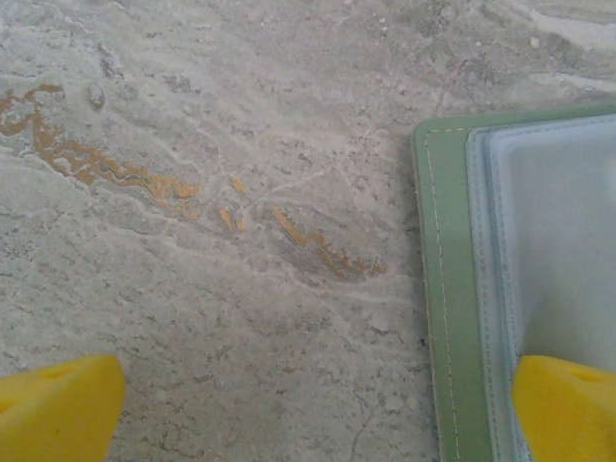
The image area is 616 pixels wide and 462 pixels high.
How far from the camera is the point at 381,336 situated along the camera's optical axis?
103mm

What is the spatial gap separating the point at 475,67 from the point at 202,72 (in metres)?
0.074

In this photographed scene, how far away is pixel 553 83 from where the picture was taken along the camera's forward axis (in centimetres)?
10.3

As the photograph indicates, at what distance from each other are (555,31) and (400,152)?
5.3 cm

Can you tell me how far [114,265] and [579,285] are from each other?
4.67 inches

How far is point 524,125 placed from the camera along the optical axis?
92mm

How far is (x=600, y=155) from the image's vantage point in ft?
0.295

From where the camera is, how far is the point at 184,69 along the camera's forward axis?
108mm

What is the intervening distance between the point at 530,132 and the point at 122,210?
0.106 metres

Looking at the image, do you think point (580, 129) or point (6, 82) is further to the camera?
point (6, 82)

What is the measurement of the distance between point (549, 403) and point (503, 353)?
0.016 meters

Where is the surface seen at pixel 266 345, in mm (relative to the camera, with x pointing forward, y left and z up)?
(104, 11, -30)

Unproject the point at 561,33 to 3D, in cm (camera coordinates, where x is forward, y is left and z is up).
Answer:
(10.3, -6.8, 5.3)

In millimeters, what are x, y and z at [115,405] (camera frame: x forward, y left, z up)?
(91, 45, -41)

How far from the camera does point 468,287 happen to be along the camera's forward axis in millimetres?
94

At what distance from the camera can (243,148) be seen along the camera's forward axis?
0.107m

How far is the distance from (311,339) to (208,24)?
0.298 ft

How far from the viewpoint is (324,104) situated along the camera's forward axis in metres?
0.106

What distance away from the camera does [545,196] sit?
91 millimetres
